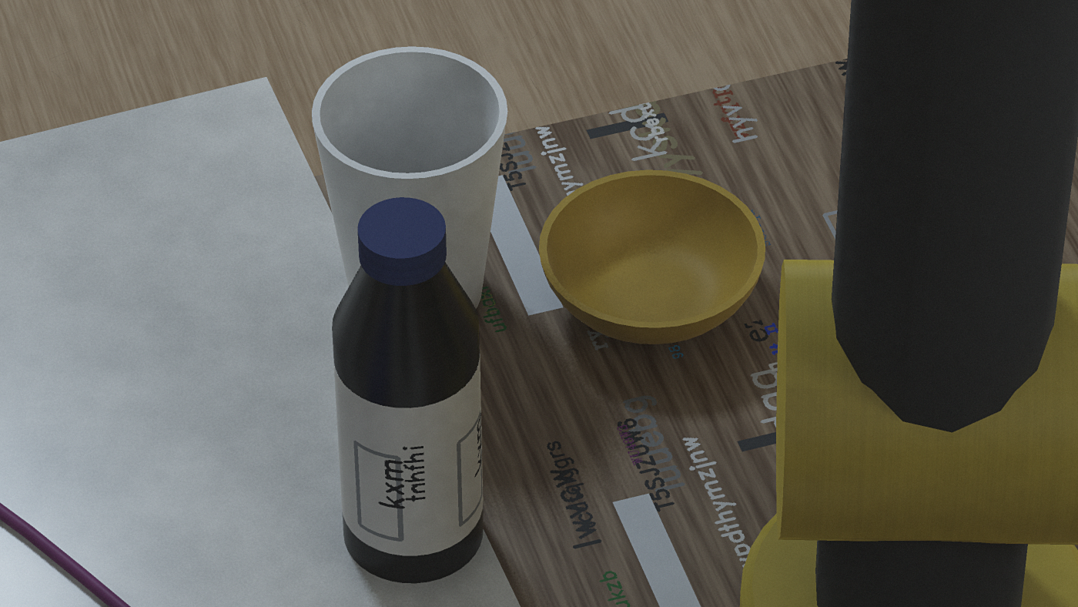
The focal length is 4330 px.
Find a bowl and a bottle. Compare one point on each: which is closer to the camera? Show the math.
Bowl: pixel (651, 255), depth ≈ 167.8 cm
Bottle: pixel (408, 400), depth ≈ 149.4 cm
Compare the depths: 149.4 < 167.8
Closer: bottle
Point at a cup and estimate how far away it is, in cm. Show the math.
Pixel: (411, 135)
Edges: (320, 159), (497, 184)
Span in the image = sqrt((497 - 320)^2 + (184 - 159)^2) = 179 px
Physical span ≈ 6.7 cm
Depth = focal length * physical span / span in the image = 4330 * 6.7 / 179 = 162.1 cm
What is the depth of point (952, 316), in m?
1.360
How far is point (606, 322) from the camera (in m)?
1.620
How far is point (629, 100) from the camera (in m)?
2.704
